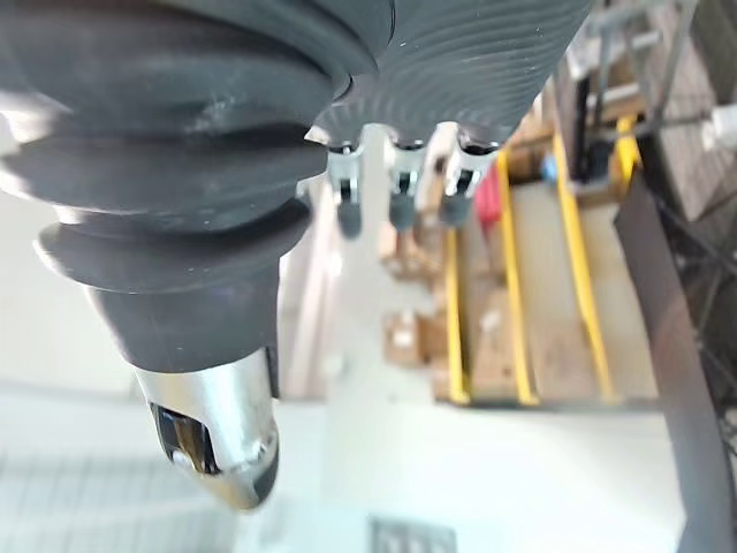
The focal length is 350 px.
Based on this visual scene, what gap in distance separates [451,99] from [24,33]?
77 mm

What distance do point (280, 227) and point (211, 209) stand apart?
0.014 meters

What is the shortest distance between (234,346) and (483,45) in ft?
0.456

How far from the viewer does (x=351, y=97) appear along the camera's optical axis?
90mm

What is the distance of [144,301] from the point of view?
0.254 ft

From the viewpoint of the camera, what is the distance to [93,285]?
0.062m

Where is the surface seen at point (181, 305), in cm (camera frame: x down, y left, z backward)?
(0.4, 4.4, -8.7)

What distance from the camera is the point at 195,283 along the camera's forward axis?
0.212 ft

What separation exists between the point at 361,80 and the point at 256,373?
0.147 meters

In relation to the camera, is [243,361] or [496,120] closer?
[496,120]

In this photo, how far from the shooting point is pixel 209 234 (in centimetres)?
6.4

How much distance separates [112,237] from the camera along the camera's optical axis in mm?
60

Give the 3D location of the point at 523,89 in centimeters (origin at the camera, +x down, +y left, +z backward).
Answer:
(-4.9, -4.0, -8.5)

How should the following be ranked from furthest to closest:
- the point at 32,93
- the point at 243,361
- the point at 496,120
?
1. the point at 243,361
2. the point at 496,120
3. the point at 32,93

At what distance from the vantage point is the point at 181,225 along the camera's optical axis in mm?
62

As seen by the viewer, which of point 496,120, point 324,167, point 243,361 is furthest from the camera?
point 243,361

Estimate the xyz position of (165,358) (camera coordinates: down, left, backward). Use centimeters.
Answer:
(2.9, 8.2, -14.9)

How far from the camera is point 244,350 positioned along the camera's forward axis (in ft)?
0.532

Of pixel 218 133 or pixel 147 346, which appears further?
pixel 147 346

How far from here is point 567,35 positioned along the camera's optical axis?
0.236 feet

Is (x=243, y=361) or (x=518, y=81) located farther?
(x=243, y=361)

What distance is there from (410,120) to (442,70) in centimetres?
5.3

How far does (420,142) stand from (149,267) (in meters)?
0.143
